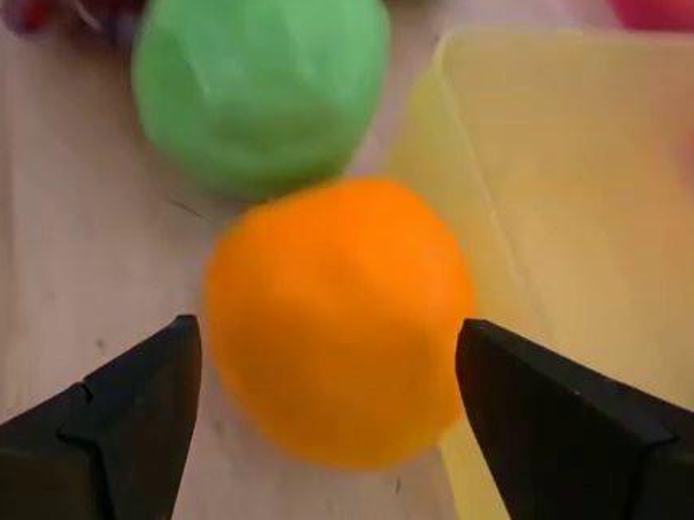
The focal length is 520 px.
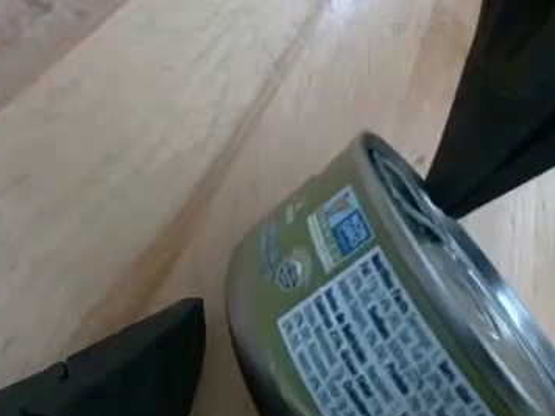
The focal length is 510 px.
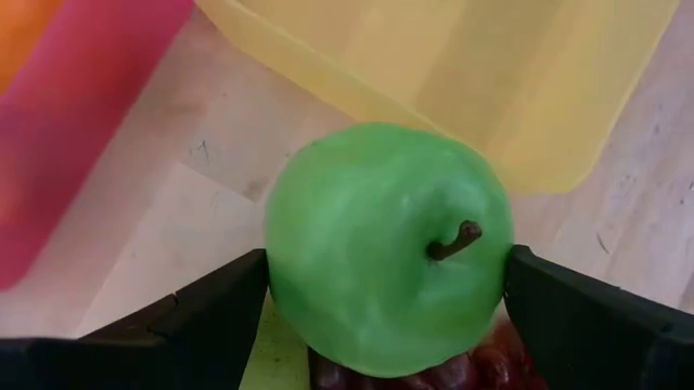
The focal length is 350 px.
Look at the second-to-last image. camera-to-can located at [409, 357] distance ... 8.3 cm
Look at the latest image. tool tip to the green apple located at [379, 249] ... 3.2 cm
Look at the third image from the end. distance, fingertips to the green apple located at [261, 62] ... 6.9 cm
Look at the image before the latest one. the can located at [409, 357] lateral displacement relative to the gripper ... right 0.2 cm
